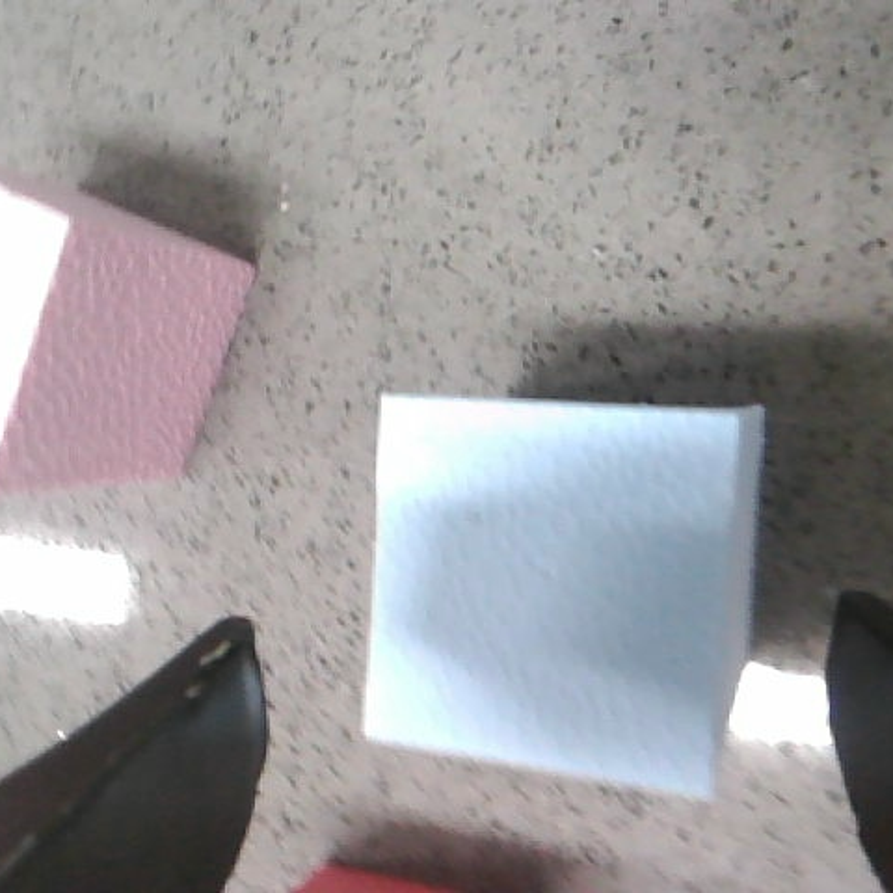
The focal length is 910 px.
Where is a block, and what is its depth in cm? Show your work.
Pixel: (566, 547)
Endpoints: (553, 771), (572, 405)
Apparent span = sqrt((572 - 553)^2 + (771 - 405)^2) = 366 px
Actual span ≈ 5.8 cm
Depth = focal length * actual span / apparent span = 910 * 5.8 / 366 = 14.4 cm
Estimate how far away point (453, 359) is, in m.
0.217
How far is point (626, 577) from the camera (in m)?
0.140
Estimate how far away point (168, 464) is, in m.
0.232
